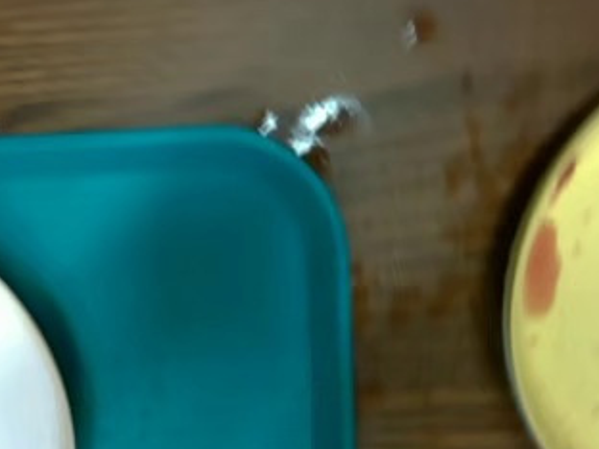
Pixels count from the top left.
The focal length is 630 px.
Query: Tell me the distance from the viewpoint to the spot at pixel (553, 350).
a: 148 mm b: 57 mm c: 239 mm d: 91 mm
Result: c
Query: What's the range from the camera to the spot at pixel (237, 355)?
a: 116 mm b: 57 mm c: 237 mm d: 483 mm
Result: c
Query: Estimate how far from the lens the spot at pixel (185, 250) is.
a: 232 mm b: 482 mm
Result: a
